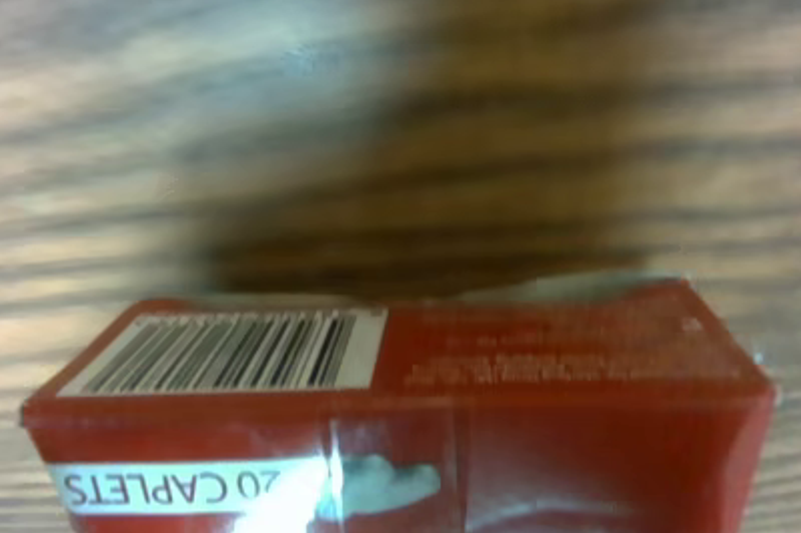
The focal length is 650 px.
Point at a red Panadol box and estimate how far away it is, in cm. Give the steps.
Position in the image: (405, 497)
Opposite edges: (67, 507), (748, 487)
Size in pixels = √((748 - 67)² + (507 - 487)²) = 681 px
True size ≈ 6.5 cm
Depth = focal length · true size / size in pixels = 650 · 6.5 / 681 = 6.2 cm
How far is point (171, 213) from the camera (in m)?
0.097
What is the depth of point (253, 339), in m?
0.070
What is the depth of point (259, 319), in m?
0.074
